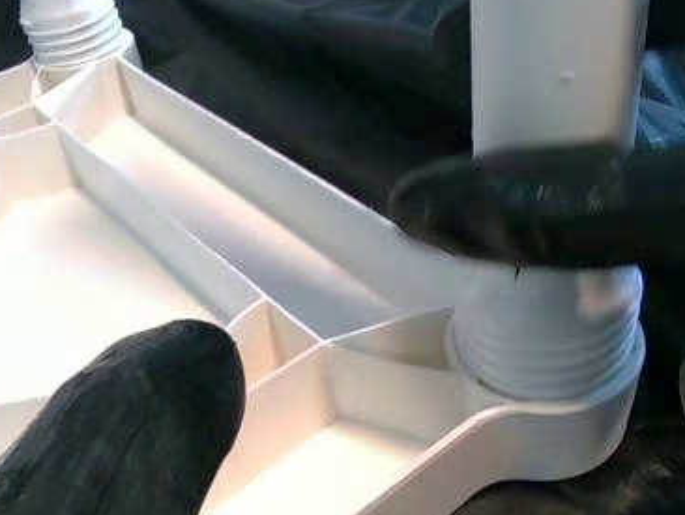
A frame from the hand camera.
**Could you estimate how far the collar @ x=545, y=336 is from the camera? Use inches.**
~8 inches

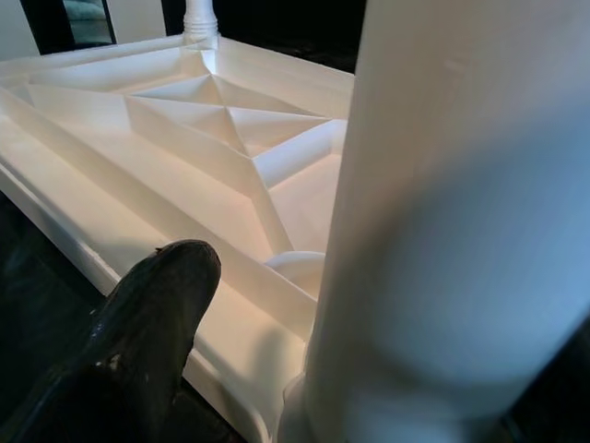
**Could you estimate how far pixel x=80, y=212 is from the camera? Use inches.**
~8 inches

